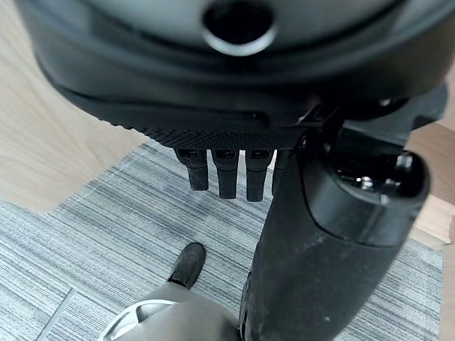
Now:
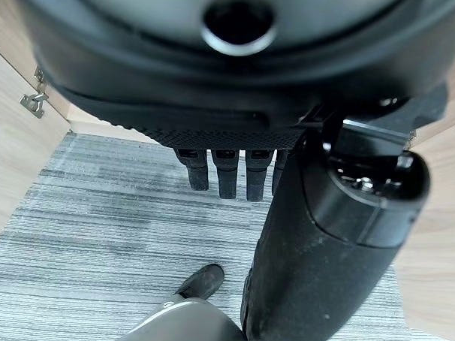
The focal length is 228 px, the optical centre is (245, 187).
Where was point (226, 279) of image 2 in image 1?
hidden
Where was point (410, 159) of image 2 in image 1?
on the gripper
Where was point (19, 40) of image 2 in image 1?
hidden
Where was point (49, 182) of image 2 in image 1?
[144, 154]
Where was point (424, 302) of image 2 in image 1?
out of view
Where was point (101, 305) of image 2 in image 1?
[142, 271]
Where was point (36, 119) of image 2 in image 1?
hidden
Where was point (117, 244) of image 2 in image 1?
[175, 223]
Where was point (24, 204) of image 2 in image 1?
[119, 163]
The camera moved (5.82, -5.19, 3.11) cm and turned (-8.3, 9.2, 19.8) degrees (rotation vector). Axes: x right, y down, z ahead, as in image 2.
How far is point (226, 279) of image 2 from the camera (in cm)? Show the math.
Match in image 1: hidden, so can't triangulate
Depth by eye ~ 57.7 cm
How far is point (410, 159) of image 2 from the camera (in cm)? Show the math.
Match in image 1: it moves with the camera, so can't triangulate
Depth by eye ~ 5.8 cm
